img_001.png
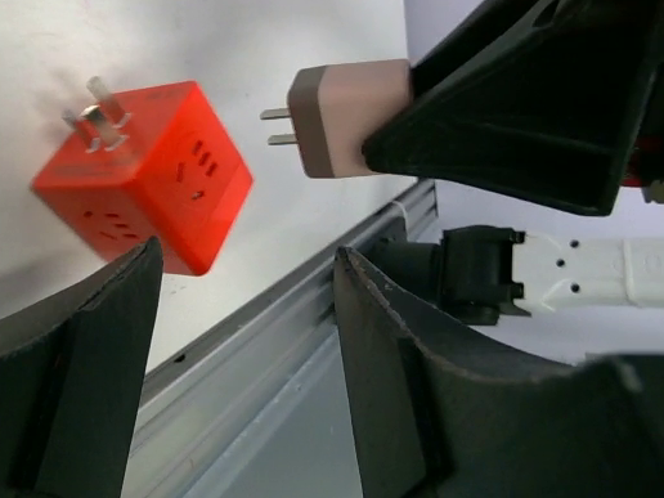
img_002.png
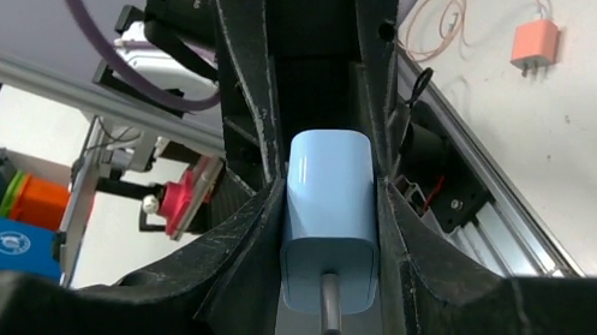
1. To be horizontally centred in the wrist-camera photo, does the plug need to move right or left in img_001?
right
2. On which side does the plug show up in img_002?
right
